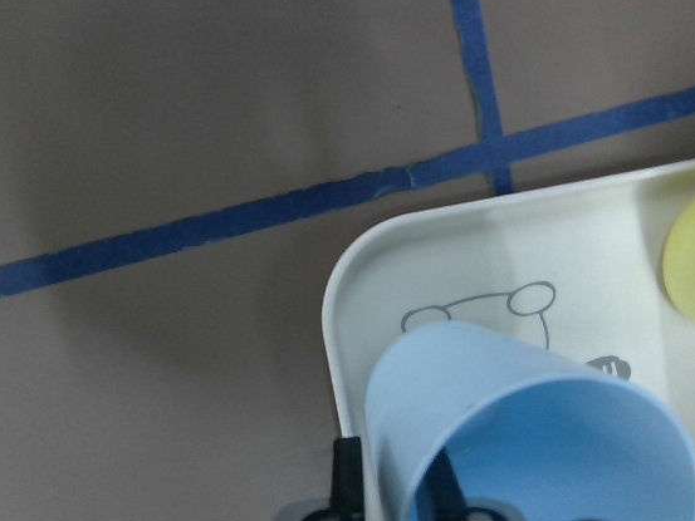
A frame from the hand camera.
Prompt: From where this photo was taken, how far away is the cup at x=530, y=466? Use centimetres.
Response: 18.6 centimetres

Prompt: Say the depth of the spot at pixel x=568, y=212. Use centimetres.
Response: 21.3 centimetres

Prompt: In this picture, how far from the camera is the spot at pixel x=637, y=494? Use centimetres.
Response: 15.3 centimetres

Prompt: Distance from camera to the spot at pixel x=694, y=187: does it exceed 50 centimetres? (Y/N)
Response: N

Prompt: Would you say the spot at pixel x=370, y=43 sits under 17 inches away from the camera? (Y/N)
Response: Y

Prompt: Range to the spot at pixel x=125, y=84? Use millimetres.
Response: 180 millimetres

